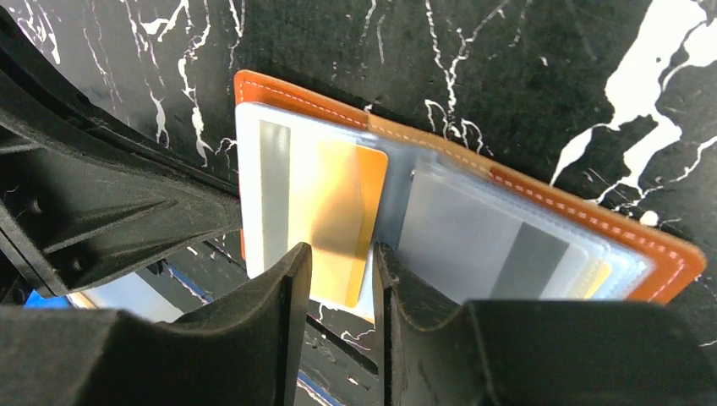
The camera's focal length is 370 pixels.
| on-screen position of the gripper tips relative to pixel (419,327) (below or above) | Above |
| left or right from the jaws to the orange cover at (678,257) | Right |
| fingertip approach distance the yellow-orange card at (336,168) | 0.5 in |
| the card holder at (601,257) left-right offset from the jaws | Right: 3.0 in |
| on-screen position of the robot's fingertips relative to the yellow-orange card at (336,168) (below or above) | Below |
